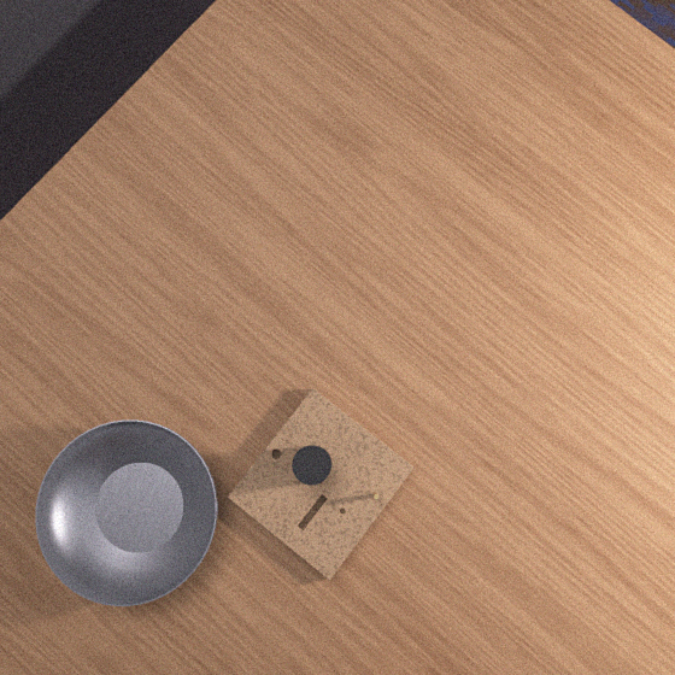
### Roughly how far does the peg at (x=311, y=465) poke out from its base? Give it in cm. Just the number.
4.4

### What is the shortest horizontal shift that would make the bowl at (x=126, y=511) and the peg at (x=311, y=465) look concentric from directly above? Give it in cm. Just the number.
15.6

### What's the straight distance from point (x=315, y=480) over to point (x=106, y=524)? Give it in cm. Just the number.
19.5

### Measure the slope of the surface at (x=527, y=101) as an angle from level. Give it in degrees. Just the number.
0

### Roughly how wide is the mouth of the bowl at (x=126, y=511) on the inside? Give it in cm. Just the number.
14.6

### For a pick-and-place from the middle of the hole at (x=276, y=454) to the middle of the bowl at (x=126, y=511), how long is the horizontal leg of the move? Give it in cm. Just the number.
12.8

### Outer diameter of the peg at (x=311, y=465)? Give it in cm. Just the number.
3.1

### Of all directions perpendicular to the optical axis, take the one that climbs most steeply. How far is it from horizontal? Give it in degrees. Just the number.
9

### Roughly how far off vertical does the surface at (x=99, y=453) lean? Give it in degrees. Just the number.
57

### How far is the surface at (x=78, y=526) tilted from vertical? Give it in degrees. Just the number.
62

